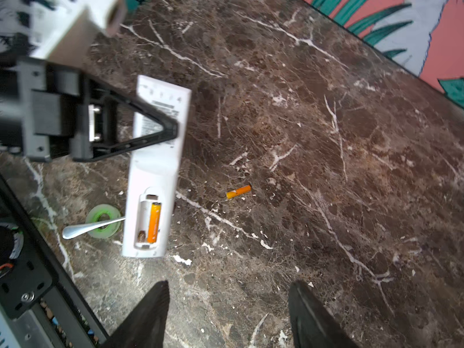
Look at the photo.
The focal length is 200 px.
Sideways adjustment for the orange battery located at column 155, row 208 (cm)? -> Left: 8 centimeters.
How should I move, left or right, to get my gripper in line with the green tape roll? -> Left.
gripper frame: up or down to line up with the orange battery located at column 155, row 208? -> Down.
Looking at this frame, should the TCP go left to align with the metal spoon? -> Yes.
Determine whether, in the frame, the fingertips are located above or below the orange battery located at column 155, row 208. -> Below.
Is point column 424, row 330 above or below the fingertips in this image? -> Below.
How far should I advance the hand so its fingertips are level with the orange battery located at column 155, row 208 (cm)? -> 12 centimeters.
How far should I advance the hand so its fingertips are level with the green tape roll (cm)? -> 21 centimeters.
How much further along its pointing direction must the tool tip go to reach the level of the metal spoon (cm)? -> 18 centimeters.
